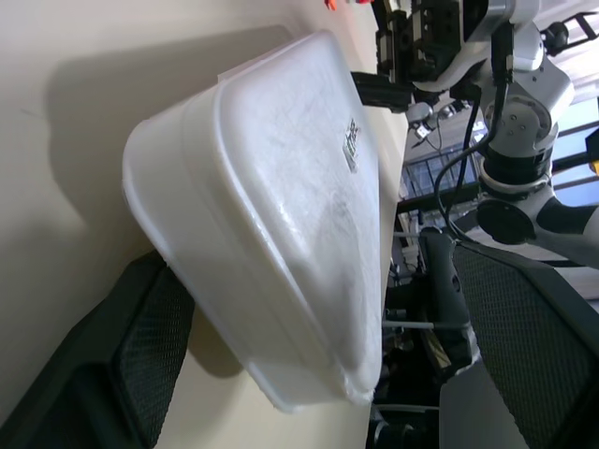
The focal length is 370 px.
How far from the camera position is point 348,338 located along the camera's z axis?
8.5 cm

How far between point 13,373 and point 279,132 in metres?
0.07

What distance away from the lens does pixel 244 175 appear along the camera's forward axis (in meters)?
0.07

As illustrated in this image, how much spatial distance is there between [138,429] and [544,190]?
402 mm

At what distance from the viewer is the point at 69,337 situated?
0.06m

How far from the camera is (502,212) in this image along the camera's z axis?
0.38 meters

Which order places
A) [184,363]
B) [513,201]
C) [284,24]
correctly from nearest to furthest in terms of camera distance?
[184,363], [284,24], [513,201]

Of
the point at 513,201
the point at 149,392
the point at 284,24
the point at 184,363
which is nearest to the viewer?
the point at 149,392

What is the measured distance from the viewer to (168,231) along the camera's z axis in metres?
0.07

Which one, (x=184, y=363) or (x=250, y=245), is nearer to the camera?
(x=250, y=245)

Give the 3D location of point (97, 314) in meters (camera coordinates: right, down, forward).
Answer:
(-0.034, 0.015, 0.062)

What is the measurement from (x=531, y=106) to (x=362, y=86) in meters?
0.14

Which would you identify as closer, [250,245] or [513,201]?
[250,245]

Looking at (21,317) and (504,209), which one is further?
(504,209)

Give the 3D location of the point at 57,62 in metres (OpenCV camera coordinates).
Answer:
(-0.056, -0.038, 0.084)

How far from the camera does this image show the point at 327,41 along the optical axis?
16.0 cm

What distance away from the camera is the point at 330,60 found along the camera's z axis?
154 mm

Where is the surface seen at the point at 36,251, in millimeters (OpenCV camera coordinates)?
(-52, 5, 73)

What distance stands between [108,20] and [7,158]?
0.05 m

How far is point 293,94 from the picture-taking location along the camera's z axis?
100 mm

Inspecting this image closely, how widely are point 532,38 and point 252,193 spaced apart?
0.28 meters

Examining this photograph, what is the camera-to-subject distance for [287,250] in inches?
2.76

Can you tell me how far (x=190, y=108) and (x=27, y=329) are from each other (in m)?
0.05
